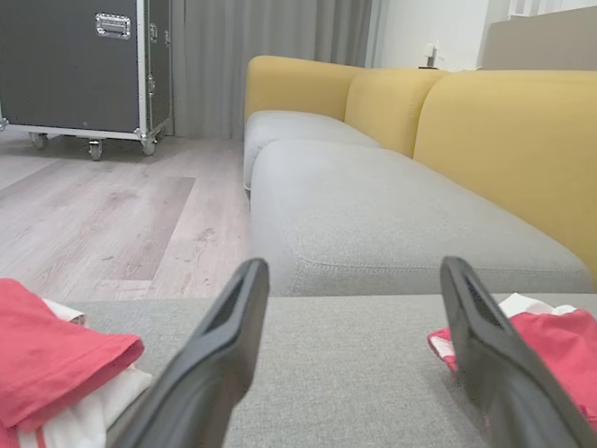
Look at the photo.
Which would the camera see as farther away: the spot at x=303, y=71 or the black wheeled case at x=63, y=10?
The spot at x=303, y=71, by depth.
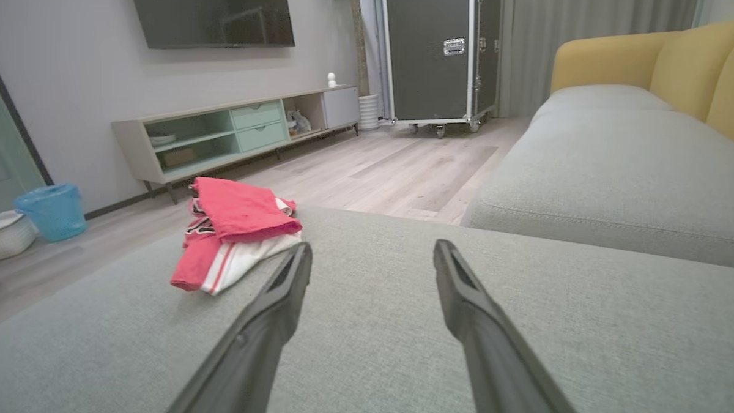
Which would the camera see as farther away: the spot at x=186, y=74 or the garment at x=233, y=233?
The spot at x=186, y=74, by depth.
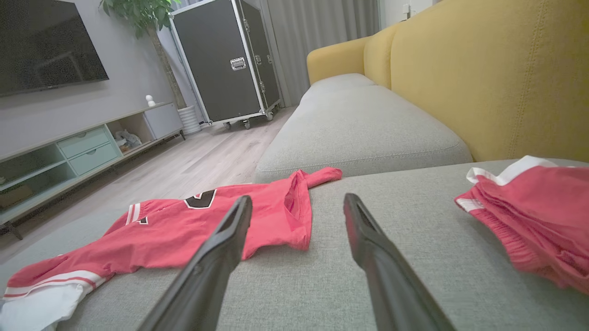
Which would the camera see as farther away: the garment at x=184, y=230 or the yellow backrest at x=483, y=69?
The yellow backrest, by depth.
